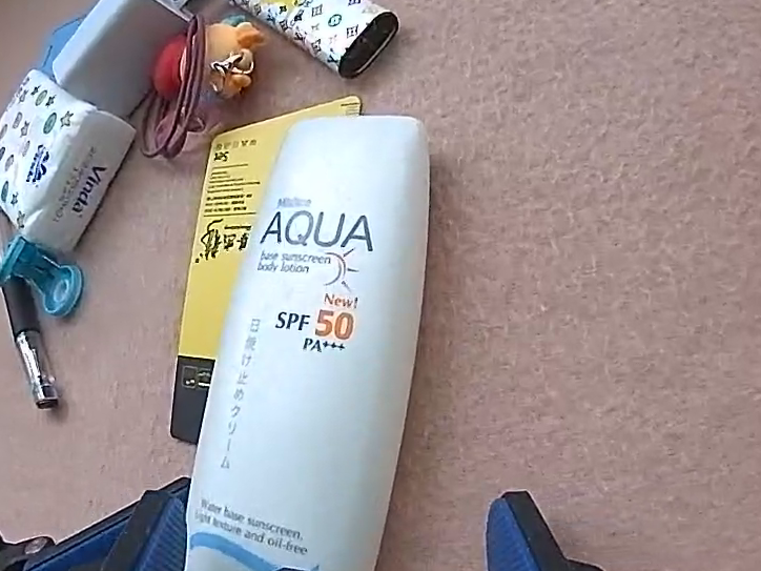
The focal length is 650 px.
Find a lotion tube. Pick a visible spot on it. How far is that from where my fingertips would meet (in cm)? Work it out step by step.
Where the fingertips would meet: at (339, 516), depth ≈ 12.9 cm
Lotion tube: at (297, 453), depth ≈ 12.6 cm
Ahead = object depth - fingertip depth = 12.6 - 12.9 = -0.3 cm
Right of the fingertips ≈ -0.8 cm
Down from the fingertips ≈ -1.4 cm
Straight-line distance = √(ahead² + right² + down²) = √((-0.3)² + (-0.8)² + (-1.4)²) = 1.6 cm
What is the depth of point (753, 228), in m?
0.107
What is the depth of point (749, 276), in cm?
10.6
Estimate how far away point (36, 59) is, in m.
0.299
